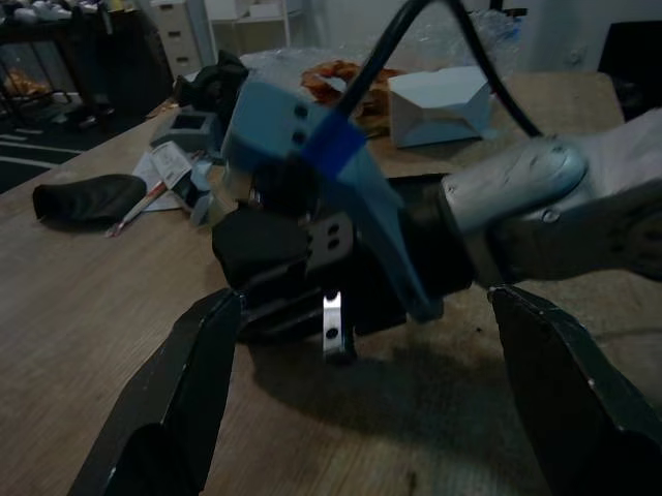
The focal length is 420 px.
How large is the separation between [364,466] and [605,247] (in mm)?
133

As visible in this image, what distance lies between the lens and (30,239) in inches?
15.08

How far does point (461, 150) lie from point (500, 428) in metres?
0.319

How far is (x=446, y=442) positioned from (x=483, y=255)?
0.280 feet

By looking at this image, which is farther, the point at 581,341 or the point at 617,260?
the point at 617,260

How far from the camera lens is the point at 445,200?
0.184m

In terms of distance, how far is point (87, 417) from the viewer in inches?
8.54

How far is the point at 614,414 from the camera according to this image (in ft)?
0.210

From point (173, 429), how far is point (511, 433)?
0.172 metres

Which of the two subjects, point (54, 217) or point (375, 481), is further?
point (54, 217)

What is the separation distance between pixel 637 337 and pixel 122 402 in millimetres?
249

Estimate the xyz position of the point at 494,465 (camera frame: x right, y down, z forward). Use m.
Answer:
(0.067, 0.094, 0.179)

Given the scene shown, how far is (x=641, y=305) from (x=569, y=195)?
129 mm

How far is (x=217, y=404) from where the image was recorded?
0.083 meters

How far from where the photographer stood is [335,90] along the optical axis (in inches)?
21.35

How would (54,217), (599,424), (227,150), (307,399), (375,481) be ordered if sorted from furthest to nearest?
(54,217) → (307,399) → (375,481) → (227,150) → (599,424)

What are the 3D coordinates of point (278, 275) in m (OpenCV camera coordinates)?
(-0.030, 0.015, 0.220)

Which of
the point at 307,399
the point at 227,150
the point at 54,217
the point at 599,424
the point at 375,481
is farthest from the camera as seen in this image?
the point at 54,217

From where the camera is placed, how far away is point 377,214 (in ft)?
0.549

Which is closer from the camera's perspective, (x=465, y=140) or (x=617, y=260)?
(x=617, y=260)

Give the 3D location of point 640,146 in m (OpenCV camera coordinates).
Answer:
(0.108, -0.035, 0.151)

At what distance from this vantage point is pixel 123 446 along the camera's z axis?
0.060 meters

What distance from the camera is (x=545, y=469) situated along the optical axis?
7.9cm
